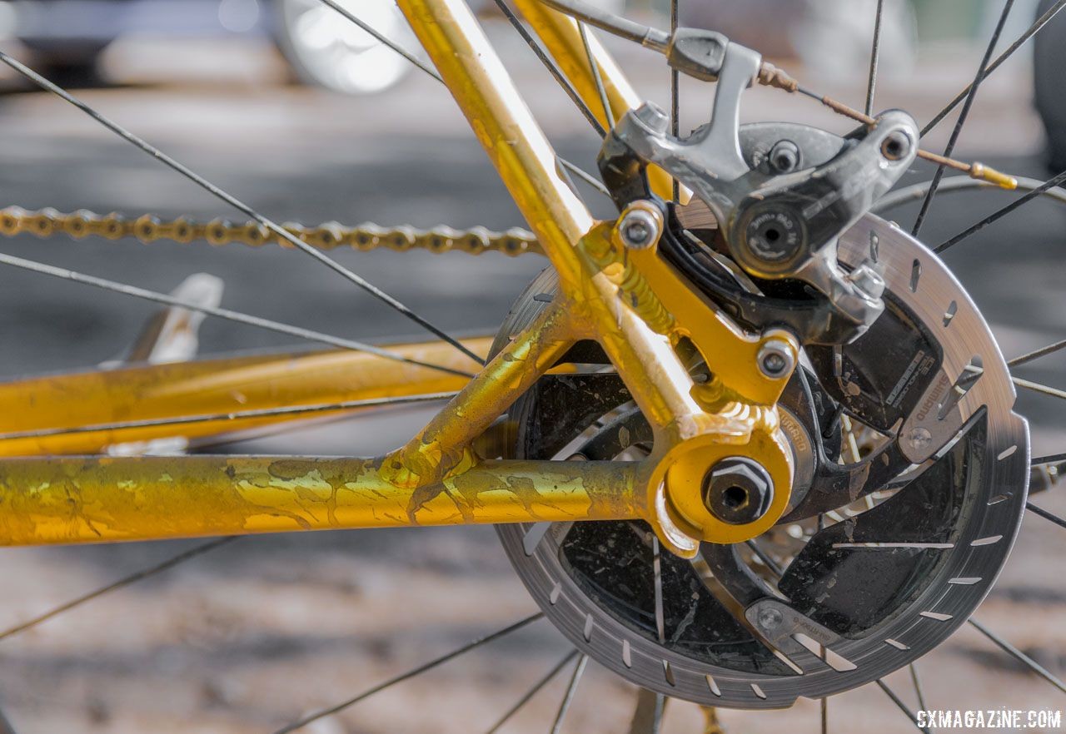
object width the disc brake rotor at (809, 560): 159 millimetres.
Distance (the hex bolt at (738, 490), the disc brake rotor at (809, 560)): 51 millimetres.
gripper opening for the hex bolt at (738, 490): 20 millimetres.
